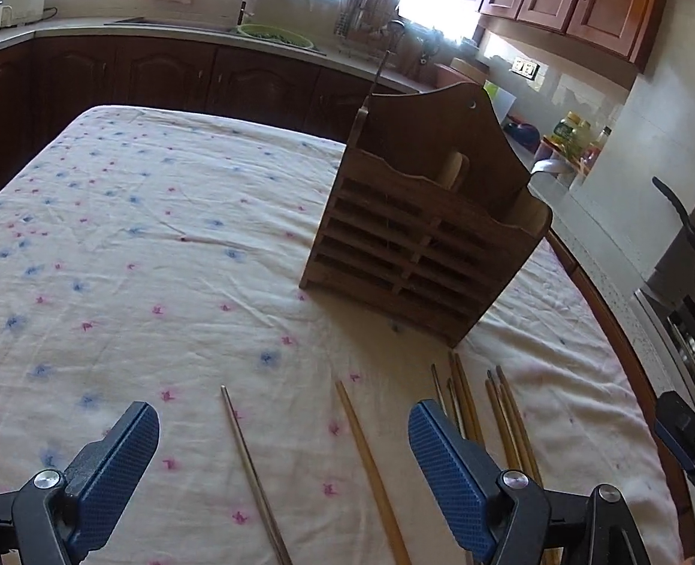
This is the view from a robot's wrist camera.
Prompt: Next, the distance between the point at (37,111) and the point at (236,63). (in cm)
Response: roughly 79.4 cm

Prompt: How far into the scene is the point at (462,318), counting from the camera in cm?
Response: roughly 28.1 cm

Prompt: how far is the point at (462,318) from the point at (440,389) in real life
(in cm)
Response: roughly 5.9 cm

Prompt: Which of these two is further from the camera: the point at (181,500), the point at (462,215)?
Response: the point at (462,215)

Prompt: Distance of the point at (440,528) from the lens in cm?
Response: roughly 17.7 cm

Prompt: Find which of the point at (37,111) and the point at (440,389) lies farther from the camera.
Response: the point at (37,111)

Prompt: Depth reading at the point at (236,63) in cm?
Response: roughly 103.6 cm

